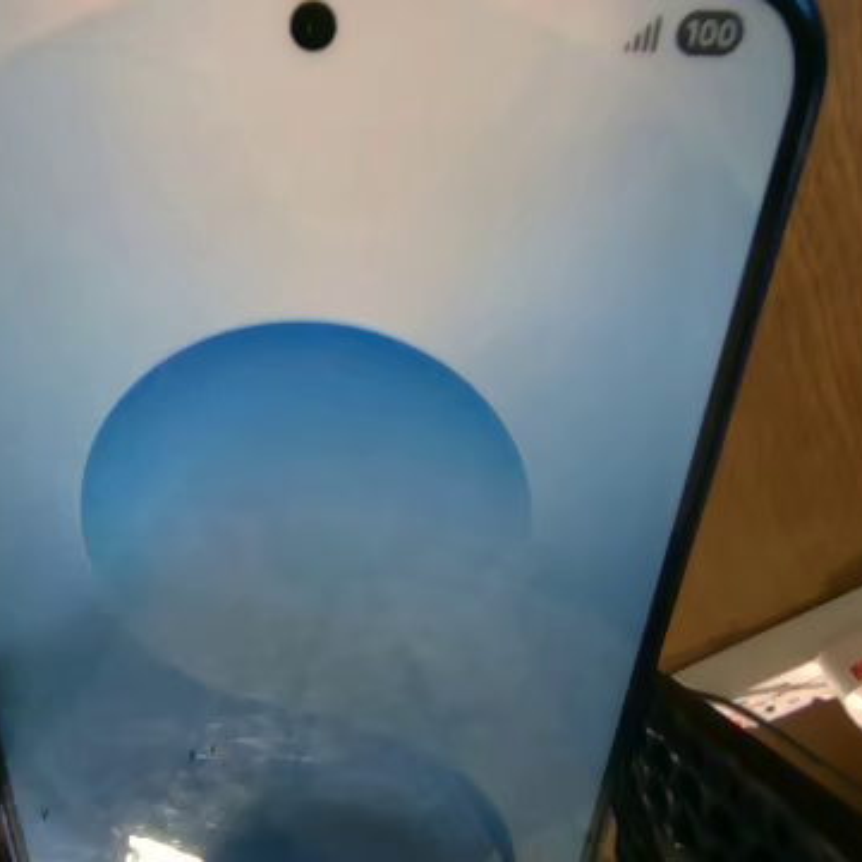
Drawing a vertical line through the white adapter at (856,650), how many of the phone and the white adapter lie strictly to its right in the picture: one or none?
none

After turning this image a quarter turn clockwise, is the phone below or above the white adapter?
above

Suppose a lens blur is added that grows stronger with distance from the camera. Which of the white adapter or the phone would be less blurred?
the phone

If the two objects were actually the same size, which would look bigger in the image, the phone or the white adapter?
the phone

